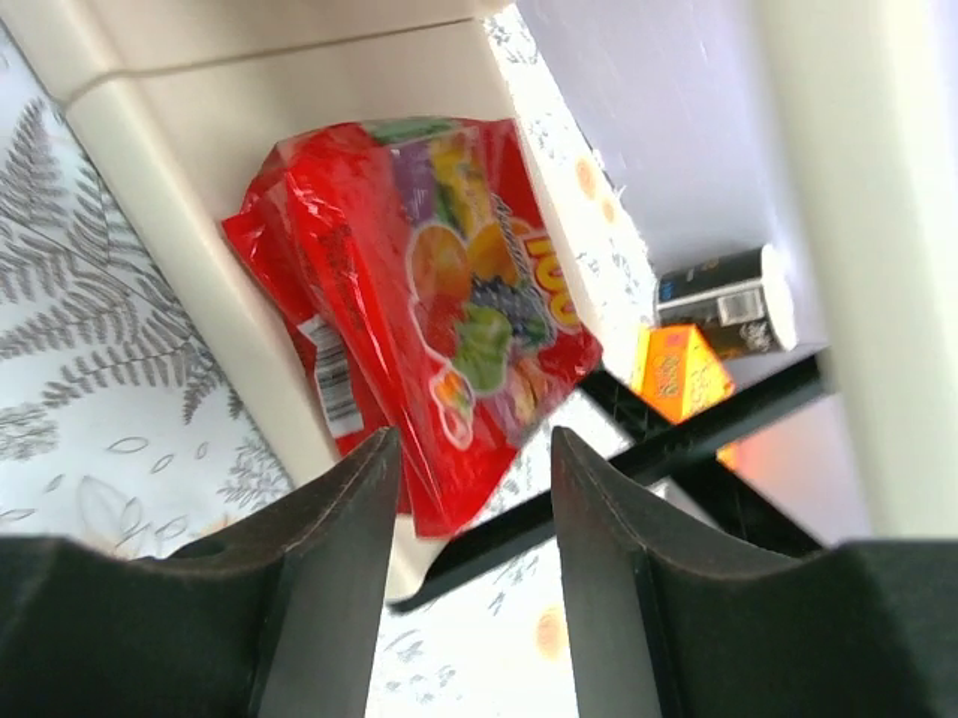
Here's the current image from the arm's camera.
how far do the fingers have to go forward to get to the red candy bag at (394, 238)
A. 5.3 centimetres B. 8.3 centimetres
B.
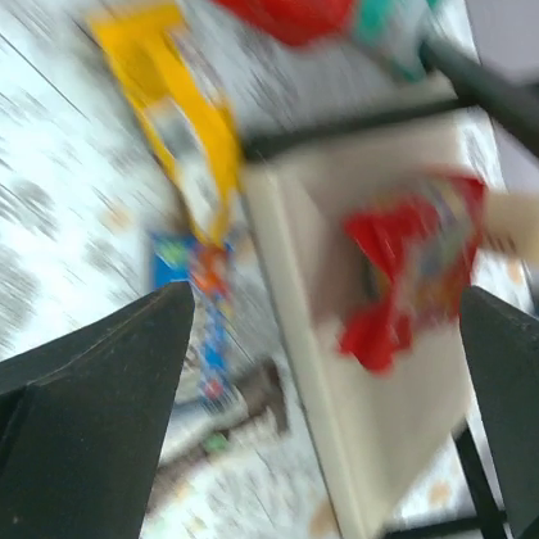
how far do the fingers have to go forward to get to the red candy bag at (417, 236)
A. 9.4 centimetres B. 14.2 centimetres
B.
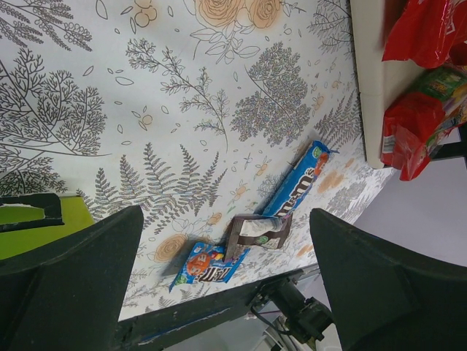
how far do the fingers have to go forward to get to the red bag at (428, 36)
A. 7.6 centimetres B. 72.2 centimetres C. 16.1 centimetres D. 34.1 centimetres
C.
